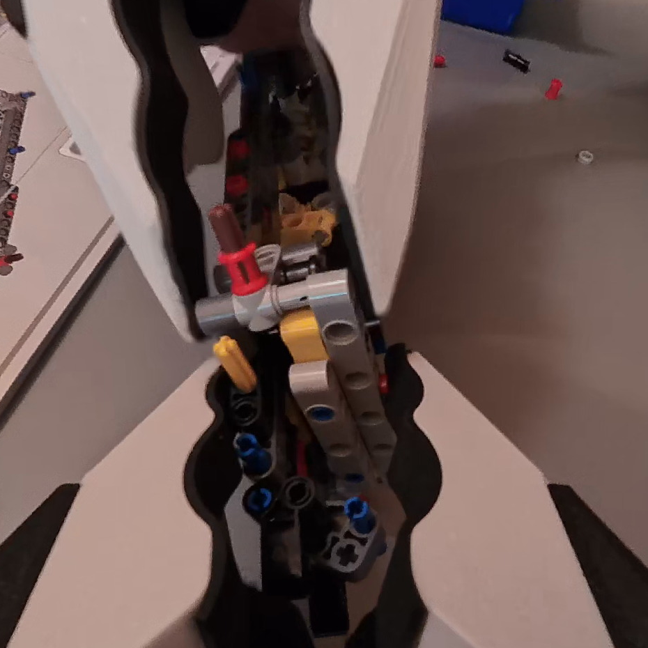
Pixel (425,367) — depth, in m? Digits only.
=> 0.123
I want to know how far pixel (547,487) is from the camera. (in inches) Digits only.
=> 3.7
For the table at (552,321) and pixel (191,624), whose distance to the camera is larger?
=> table at (552,321)
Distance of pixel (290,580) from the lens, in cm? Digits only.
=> 10.0
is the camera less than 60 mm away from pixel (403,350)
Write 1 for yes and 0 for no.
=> 0
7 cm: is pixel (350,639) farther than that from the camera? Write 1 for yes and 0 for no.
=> 1
